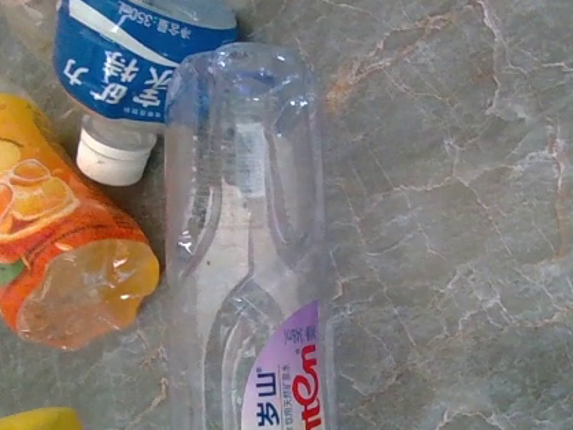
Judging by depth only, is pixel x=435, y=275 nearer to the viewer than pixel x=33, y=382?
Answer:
yes
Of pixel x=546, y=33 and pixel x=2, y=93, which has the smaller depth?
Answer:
pixel x=546, y=33
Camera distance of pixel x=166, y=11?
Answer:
roughly 0.200 m
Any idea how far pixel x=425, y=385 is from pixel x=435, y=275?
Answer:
roughly 0.037 m
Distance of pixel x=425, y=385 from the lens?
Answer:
roughly 0.175 m
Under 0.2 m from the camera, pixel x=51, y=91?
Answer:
no
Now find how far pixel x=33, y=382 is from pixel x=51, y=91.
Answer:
roughly 0.169 m
